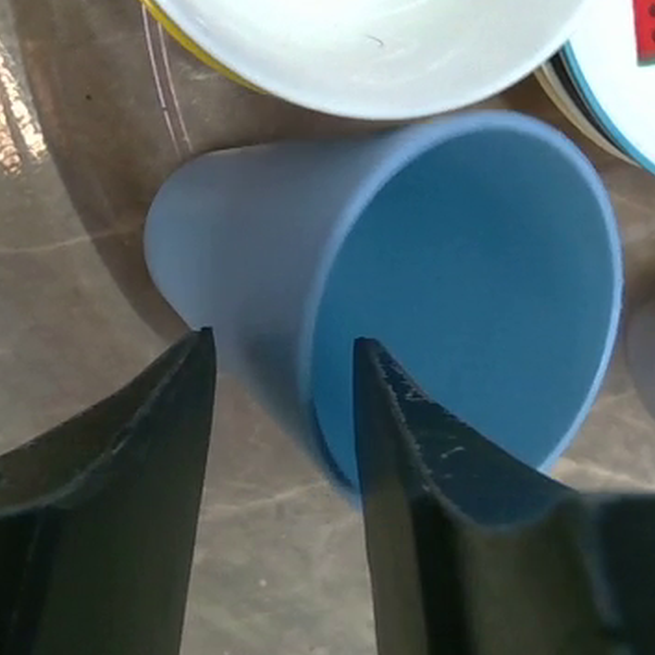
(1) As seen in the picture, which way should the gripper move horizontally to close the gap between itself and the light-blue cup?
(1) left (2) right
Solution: (2)
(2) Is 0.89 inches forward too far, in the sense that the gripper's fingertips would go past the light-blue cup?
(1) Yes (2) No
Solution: (2)
